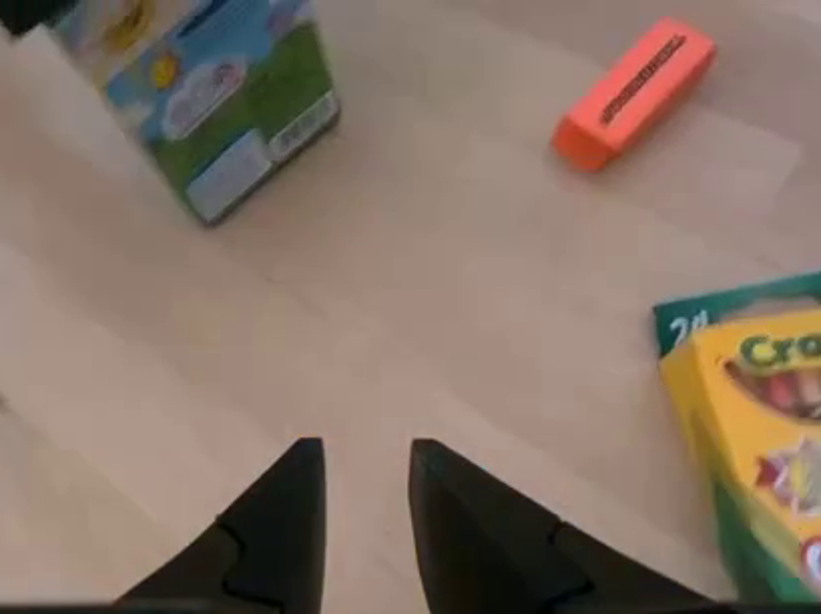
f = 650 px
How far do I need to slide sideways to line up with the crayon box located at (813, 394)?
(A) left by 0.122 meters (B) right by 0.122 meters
(B)
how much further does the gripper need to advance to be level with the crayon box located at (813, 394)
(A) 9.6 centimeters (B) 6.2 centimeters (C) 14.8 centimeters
(B)
